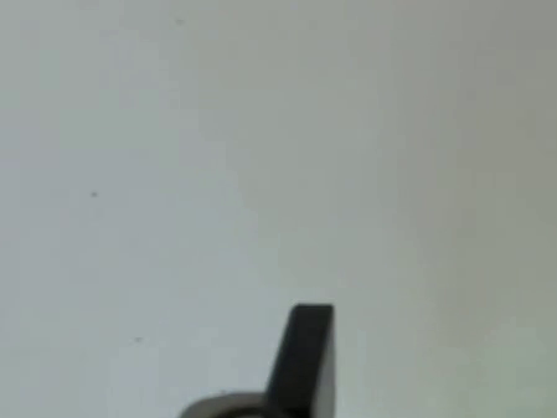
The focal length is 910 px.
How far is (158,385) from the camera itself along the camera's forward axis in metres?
0.247

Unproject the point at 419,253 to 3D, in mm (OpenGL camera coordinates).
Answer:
(36, -11, -231)

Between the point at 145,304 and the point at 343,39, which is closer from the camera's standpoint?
the point at 343,39

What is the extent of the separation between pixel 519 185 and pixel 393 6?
0.177 ft

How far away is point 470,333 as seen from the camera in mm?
234

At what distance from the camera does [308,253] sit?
0.234 meters

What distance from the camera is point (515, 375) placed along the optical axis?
0.235m

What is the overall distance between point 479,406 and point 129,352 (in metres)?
0.094

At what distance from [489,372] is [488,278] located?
2.6cm

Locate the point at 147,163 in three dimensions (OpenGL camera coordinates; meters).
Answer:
(-0.032, 0.011, -0.233)

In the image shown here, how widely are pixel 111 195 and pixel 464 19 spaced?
9.8 centimetres

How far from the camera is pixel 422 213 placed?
0.229m

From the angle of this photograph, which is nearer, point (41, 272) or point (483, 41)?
point (483, 41)

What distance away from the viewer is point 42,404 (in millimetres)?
251

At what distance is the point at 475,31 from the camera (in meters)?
0.217

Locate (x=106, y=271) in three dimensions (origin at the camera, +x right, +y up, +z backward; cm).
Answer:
(-4.3, -1.6, -24.1)

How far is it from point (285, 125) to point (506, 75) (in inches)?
2.19

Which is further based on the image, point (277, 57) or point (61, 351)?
point (61, 351)

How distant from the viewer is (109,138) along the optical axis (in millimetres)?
233

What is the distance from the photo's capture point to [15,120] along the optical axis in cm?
23.5

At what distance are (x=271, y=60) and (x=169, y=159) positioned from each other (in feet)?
0.117
